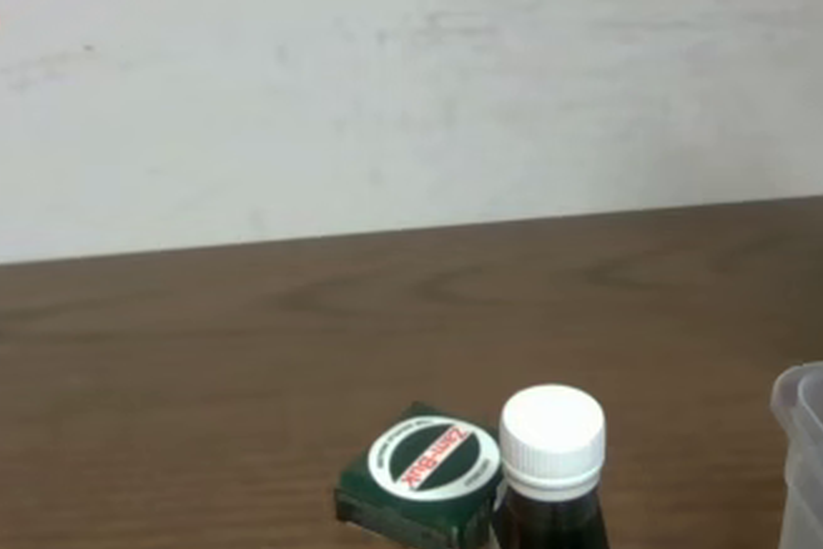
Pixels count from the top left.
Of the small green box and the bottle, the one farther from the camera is the small green box.
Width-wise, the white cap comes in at 2.8 centimeters.
